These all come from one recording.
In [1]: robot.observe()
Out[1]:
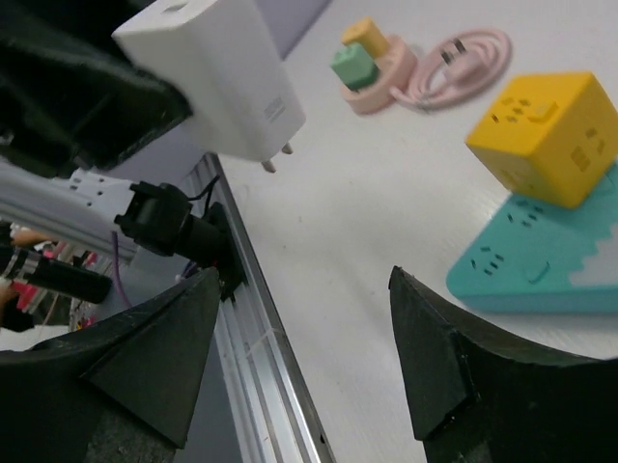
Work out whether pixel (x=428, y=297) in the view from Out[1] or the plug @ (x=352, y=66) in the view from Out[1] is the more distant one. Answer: The plug @ (x=352, y=66) in the view from Out[1].
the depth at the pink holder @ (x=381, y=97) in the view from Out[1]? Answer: 46.1 centimetres.
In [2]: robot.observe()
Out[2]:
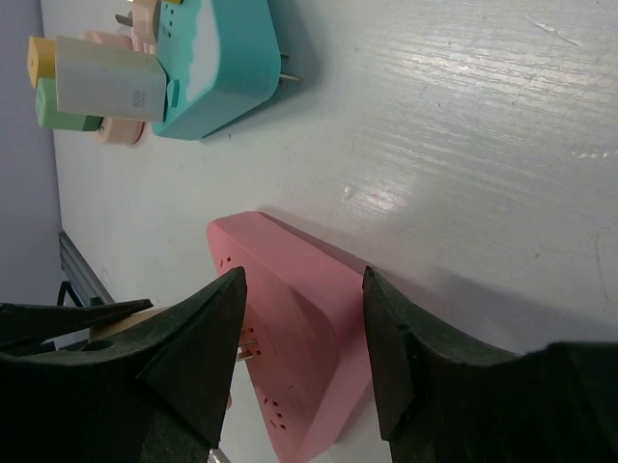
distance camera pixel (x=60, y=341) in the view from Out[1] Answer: 7.8 centimetres.
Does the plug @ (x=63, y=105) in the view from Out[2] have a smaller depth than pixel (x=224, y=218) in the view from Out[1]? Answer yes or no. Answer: Yes.
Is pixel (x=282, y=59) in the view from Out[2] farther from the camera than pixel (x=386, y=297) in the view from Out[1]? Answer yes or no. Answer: No.
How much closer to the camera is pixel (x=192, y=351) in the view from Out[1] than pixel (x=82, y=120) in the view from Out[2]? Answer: 21.4 centimetres.
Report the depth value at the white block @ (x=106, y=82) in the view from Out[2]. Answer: 20.9 centimetres.
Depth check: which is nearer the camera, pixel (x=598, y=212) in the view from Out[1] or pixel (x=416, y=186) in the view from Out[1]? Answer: Pixel (x=598, y=212) in the view from Out[1].
